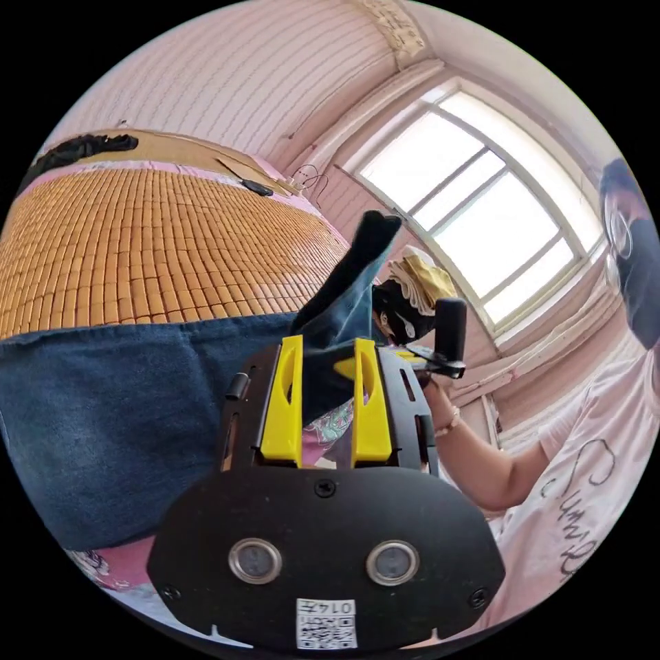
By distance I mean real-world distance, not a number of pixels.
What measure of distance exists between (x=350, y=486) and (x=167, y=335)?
0.902 feet

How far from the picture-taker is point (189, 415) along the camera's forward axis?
0.561 feet

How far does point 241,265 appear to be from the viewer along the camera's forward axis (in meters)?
0.393

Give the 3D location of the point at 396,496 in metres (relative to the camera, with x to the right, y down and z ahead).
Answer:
(0.018, 0.046, 0.042)

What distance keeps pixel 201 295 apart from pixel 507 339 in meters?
1.813

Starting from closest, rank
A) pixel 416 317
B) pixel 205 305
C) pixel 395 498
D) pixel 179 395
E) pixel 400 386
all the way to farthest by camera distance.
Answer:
pixel 395 498
pixel 400 386
pixel 179 395
pixel 205 305
pixel 416 317

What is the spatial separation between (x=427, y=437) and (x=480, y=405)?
58.79 inches

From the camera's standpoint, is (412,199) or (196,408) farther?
(412,199)

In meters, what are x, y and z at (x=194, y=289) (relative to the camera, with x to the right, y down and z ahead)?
(-0.243, -0.080, 0.280)

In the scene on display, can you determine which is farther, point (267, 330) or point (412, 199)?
point (412, 199)

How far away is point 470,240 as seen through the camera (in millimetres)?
1313

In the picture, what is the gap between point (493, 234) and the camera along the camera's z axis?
1.192 meters

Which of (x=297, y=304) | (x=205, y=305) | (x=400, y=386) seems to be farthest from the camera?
(x=297, y=304)

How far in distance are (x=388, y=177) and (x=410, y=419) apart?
218.5cm

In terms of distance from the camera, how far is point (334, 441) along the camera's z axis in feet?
1.080

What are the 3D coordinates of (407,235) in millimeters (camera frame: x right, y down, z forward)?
(638, -869, 1474)

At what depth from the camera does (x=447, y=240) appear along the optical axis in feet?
4.654

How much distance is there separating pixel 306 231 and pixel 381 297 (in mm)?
461

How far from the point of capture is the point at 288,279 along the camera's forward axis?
1.588 ft

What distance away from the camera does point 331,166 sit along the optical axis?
1565mm

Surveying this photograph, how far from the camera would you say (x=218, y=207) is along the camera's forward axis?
0.461m

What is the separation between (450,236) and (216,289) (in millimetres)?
1831

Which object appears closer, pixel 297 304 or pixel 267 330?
pixel 267 330
